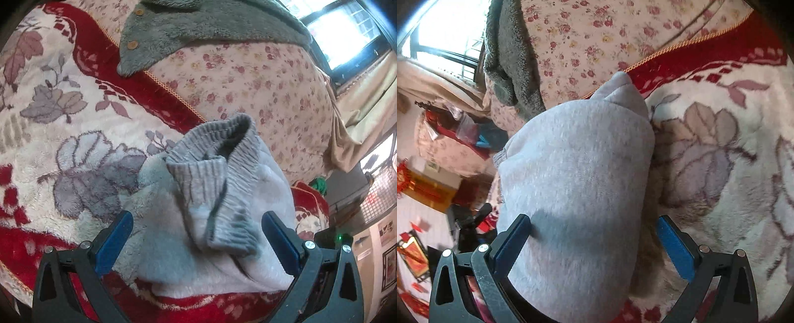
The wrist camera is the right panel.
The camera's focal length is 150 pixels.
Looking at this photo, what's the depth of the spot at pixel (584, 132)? roughly 11.7 cm
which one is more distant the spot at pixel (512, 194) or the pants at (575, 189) the spot at pixel (512, 194)
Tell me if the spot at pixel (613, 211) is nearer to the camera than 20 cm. yep
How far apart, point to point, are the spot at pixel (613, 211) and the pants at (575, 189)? roughly 3.0 cm
